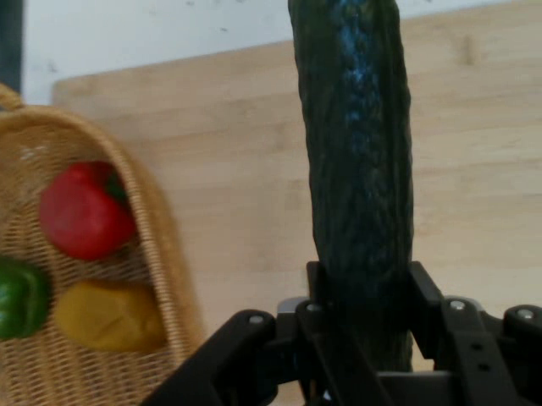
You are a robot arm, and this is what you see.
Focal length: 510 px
Query: Tell me the distance between the camera and the spot at pixel (364,308).
Result: 16.0 cm
Query: How far back from the lens is the spot at pixel (478,189)?
Result: 36.6 cm
Query: How much farther off is the spot at pixel (511,253) than the spot at pixel (398,280)?
Result: 19.1 cm
Query: depth of the spot at pixel (479,249)
Result: 35.9 cm
Query: Which is at less depth: the spot at pixel (168,260) or the spot at pixel (71,13)?
Result: the spot at pixel (168,260)
Query: In the actual world, the spot at pixel (511,253) is how far from the spot at pixel (478,189)?
Result: 4.9 cm
